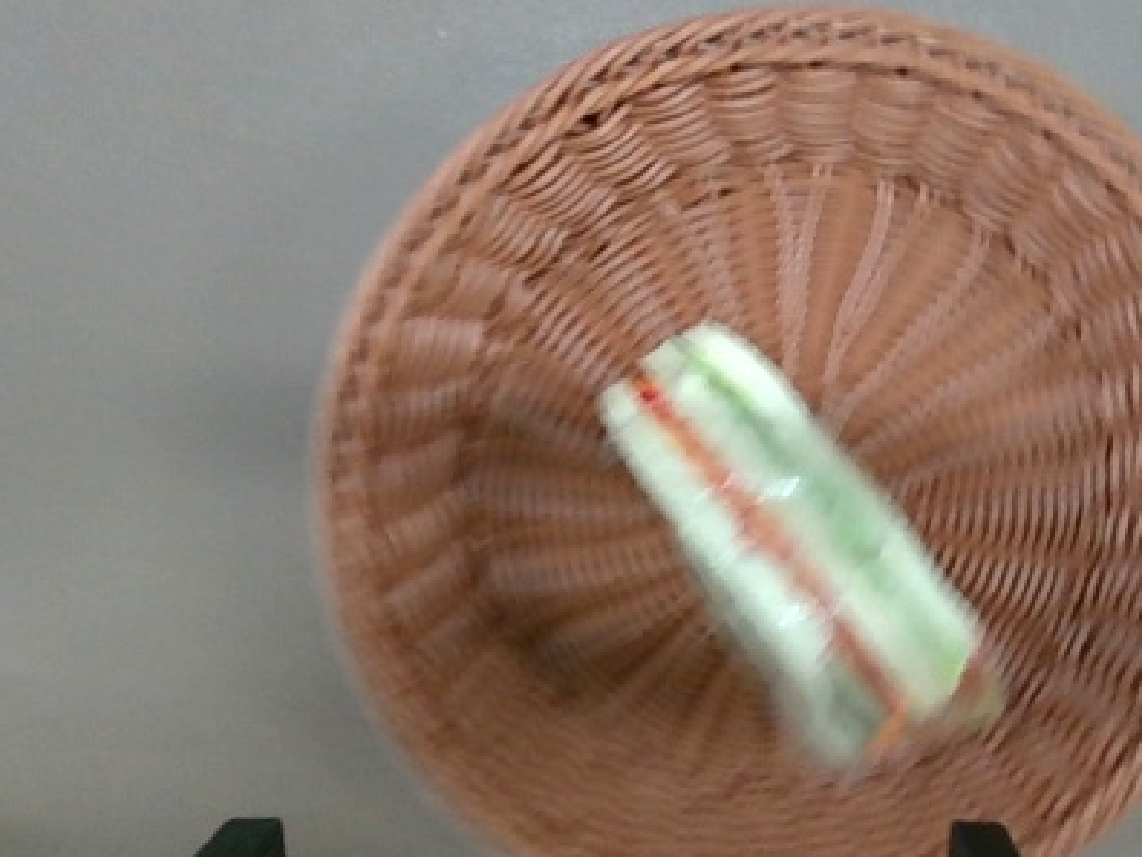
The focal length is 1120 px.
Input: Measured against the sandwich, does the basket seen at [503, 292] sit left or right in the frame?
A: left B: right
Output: A
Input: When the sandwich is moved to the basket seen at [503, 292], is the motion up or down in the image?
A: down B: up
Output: B
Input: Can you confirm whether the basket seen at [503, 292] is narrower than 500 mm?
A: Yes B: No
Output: A
